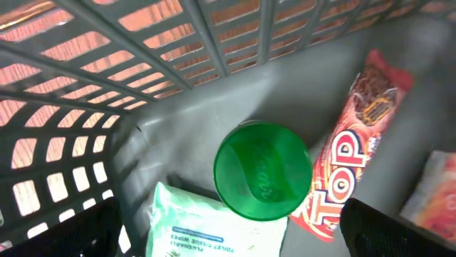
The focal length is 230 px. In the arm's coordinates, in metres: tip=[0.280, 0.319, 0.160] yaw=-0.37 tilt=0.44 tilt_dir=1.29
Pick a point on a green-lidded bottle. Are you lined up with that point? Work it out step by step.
Green-lidded bottle: pixel (263, 170)
Where the gripper would land: (231, 178)
Gap right in the picture ≈ 0.021 m
Gap up in the picture ≈ 0.006 m
Picture right, in the arm's axes = (cos(yaw), sin(yaw)) = (cos(-0.37), sin(-0.37)) = (0.932, -0.362)
Picture up, in the arm's axes = (-sin(yaw), cos(yaw)) = (0.362, 0.932)
Move = gap right × picture right + gap up × picture up = 0.021 × (0.932, -0.362) + 0.006 × (0.362, 0.932) = (0.022, -0.002) m
Target = tip + move = (0.280, 0.319) + (0.022, -0.002) = (0.302, 0.317) m
Length of the move = √(0.022² + (-0.002)²) = 0.022 m
Lined up (within 0.02 m)? 0.022 ≥ 0.02, so no
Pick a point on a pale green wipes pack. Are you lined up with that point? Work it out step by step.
Pale green wipes pack: pixel (206, 232)
Where the gripper would land: (231, 178)
Gap right in the picture ≈ -0.025 m
Gap up in the picture ≈ -0.066 m
Picture right, in the arm's axes = (cos(yaw), sin(yaw)) = (cos(-0.37), sin(-0.37)) = (0.932, -0.362)
Picture up, in the arm's axes = (-sin(yaw), cos(yaw)) = (0.362, 0.932)
Move = gap right × picture right + gap up × picture up = -0.025 × (0.932, -0.362) + (-0.066) × (0.362, 0.932) = (-0.047, -0.052) m
Target = tip + move = (0.280, 0.319) + (-0.047, -0.052) = (0.233, 0.267) m
Length of the move = √((-0.047)² + (-0.052)²) = 0.070 m
Lined up (within 0.02 m)? 0.070 ≥ 0.02, so no
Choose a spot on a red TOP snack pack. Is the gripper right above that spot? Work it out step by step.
Red TOP snack pack: pixel (349, 157)
Where the gripper would land: (231, 178)
Gap right in the picture ≈ 0.106 m
Gap up in the picture ≈ 0.007 m
Picture right, in the arm's axes = (cos(yaw), sin(yaw)) = (cos(-0.37), sin(-0.37)) = (0.932, -0.362)
Picture up, in the arm's axes = (-sin(yaw), cos(yaw)) = (0.362, 0.932)
Move = gap right × picture right + gap up × picture up = 0.106 × (0.932, -0.362) + 0.007 × (0.362, 0.932) = (0.101, -0.032) m
Target = tip + move = (0.280, 0.319) + (0.101, -0.032) = (0.381, 0.287) m
Length of the move = √(0.101² + (-0.032)²) = 0.106 m
Lined up (within 0.02 m)? 0.106 ≥ 0.02, so no
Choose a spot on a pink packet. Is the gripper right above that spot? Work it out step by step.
Pink packet: pixel (436, 193)
Where the gripper would land: (231, 178)
Gap right in the picture ≈ 0.179 m
Gap up in the picture ≈ -0.023 m
Picture right, in the arm's axes = (cos(yaw), sin(yaw)) = (cos(-0.37), sin(-0.37)) = (0.932, -0.362)
Picture up, in the arm's axes = (-sin(yaw), cos(yaw)) = (0.362, 0.932)
Move = gap right × picture right + gap up × picture up = 0.179 × (0.932, -0.362) + (-0.023) × (0.362, 0.932) = (0.159, -0.086) m
Target = tip + move = (0.280, 0.319) + (0.159, -0.086) = (0.439, 0.233) m
Length of the move = √(0.159² + (-0.086)²) = 0.181 m
Lined up (within 0.02 m)? 0.181 ≥ 0.02, so no
